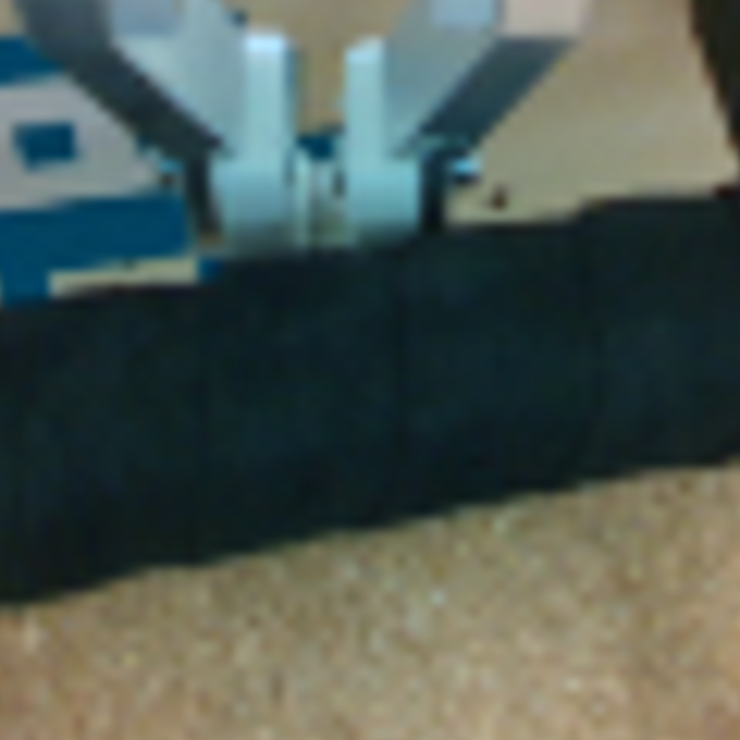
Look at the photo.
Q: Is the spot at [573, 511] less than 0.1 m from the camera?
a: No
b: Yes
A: a
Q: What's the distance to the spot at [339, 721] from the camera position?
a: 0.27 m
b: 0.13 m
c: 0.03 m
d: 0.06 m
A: a
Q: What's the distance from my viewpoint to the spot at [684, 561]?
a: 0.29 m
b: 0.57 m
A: a
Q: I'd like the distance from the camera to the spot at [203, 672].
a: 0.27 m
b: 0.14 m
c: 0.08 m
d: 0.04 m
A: a
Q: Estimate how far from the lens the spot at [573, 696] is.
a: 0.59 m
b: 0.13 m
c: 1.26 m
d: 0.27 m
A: d
